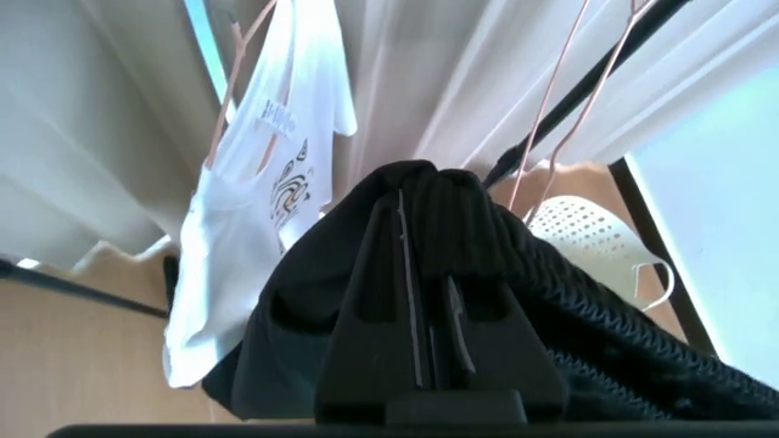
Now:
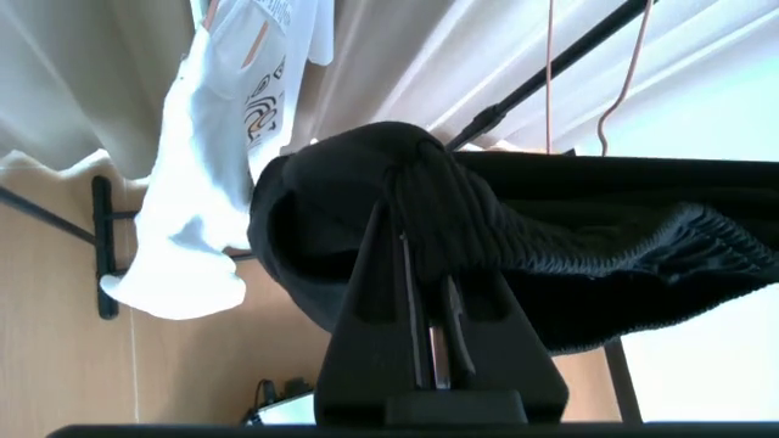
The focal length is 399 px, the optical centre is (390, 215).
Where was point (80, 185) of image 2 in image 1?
[154, 265]
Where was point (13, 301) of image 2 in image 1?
[107, 377]
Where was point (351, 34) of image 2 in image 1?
[370, 102]
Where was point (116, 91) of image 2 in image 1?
[173, 185]
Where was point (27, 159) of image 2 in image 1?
[109, 248]
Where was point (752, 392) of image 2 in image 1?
out of view
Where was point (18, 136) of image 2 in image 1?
[97, 230]
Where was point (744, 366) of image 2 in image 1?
out of view
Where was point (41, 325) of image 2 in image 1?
[131, 398]
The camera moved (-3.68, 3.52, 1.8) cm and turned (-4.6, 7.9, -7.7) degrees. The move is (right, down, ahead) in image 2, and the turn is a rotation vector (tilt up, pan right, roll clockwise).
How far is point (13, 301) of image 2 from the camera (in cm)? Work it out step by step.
In image 1: (107, 377)
Lens distortion: too large to triangulate
Estimated depth ≈ 99.9 cm
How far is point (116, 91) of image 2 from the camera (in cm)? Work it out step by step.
In image 1: (173, 185)
Lens distortion: small
Without the rotation = (173, 185) rotated by (4.6, -7.9, 7.7) degrees = (101, 112)
Parallax in y = 112 − 91 = 21 px
Pixels from centre = 112 − 215 = -103 px
Depth = (focal length × move down − pixels from centre × move ahead) ÷ parallax = (399 × 3.52 − (-103) × 1.8) ÷ 21 = (1404.48 − (-185.4)) ÷ 21 = 1589.88 ÷ 21 = 75.7 cm
